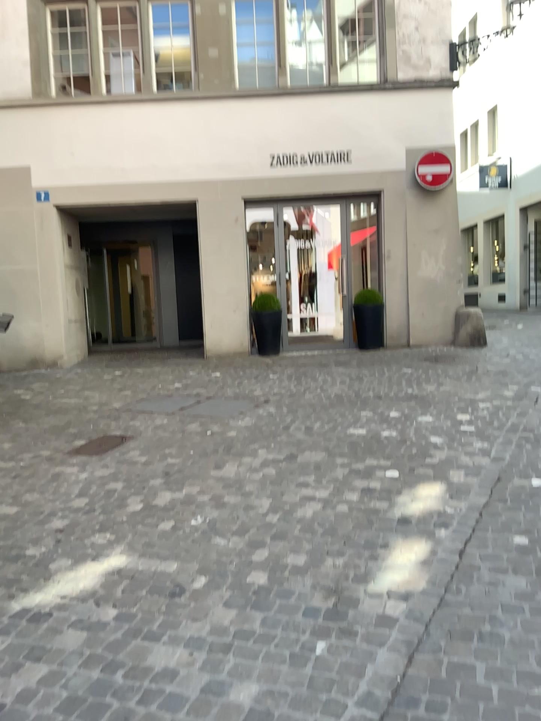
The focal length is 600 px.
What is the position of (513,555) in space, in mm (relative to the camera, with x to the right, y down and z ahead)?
(1083, 882, 2703)

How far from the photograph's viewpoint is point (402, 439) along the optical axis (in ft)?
14.8

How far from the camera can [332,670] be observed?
2041 mm

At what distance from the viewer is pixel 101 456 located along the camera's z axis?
451 centimetres

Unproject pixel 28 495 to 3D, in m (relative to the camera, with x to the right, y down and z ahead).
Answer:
(-1.54, 0.87, 3.82)

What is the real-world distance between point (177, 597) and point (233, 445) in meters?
2.10

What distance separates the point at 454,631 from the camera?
221cm

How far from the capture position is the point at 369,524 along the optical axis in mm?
3133

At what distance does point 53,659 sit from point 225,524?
1.19m

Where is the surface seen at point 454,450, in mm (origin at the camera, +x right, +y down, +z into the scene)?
(1258, 638, 4160)

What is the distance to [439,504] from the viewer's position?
3.32m

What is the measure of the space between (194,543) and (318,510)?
2.38ft

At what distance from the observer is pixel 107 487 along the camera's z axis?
3871mm

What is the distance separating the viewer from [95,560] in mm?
2918

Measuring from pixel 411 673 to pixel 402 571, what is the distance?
25.9 inches

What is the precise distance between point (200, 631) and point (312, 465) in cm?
188

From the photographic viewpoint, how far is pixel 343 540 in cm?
296
